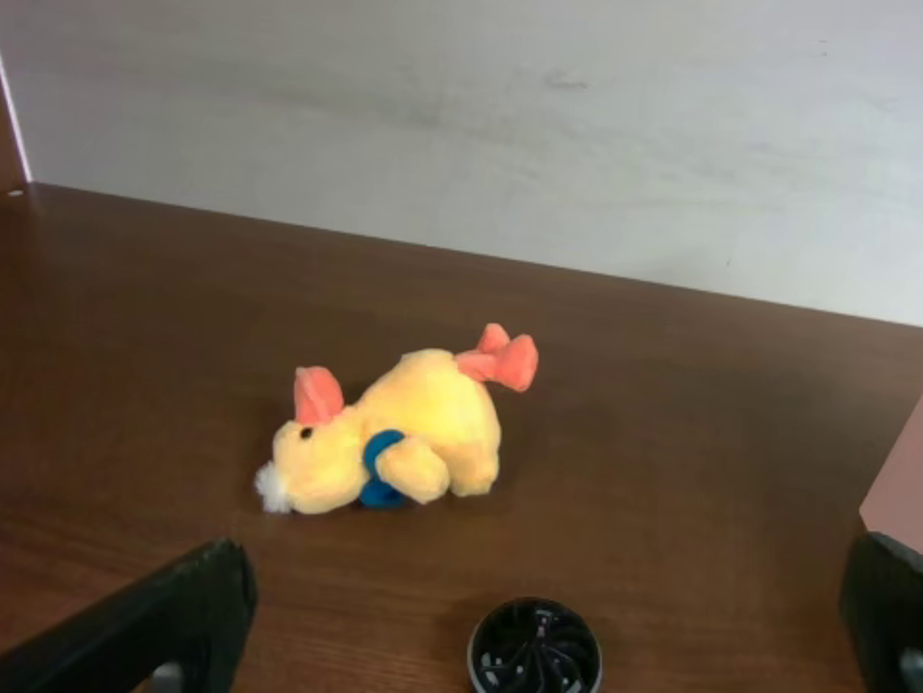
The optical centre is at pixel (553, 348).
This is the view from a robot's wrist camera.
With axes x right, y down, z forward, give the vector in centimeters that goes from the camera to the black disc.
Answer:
[-0.7, 11.6, 23.7]
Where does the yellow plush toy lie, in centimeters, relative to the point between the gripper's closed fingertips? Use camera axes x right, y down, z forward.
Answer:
[-8.2, 1.6, 20.6]
